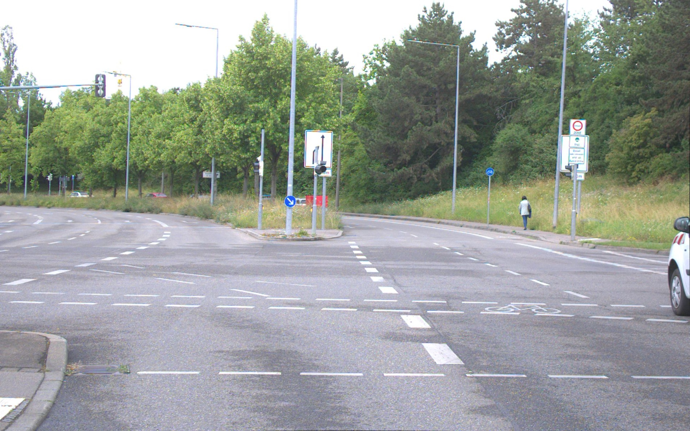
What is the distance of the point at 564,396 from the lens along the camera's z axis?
9.41m

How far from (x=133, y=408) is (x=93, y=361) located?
8.13 feet

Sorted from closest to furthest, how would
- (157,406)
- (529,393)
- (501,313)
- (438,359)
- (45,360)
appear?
(157,406), (529,393), (45,360), (438,359), (501,313)

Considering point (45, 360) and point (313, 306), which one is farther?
point (313, 306)

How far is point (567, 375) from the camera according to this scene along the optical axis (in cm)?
1052

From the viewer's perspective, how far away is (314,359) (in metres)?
11.2

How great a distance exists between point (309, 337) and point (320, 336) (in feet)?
0.38

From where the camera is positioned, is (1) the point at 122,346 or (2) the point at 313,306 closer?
(1) the point at 122,346

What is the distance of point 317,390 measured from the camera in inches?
378

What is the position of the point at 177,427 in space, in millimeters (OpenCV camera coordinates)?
(-1073, 1398, 7992)

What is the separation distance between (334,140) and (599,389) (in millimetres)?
44067

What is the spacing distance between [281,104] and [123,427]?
54286 mm

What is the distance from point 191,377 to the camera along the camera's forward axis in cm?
1012

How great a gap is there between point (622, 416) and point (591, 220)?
145 ft

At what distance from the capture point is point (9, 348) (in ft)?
35.4

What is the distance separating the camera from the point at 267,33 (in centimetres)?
6274

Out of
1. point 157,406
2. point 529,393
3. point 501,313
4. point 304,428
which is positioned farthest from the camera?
point 501,313

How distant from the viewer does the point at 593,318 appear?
15.7 metres

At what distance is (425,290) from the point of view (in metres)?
20.4

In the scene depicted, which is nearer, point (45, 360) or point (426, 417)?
point (426, 417)

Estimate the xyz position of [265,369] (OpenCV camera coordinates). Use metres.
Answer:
(-0.67, 1.37, 10.74)

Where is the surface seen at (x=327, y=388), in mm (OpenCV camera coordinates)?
(-117, 1375, 9624)

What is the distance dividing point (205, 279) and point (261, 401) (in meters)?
13.4
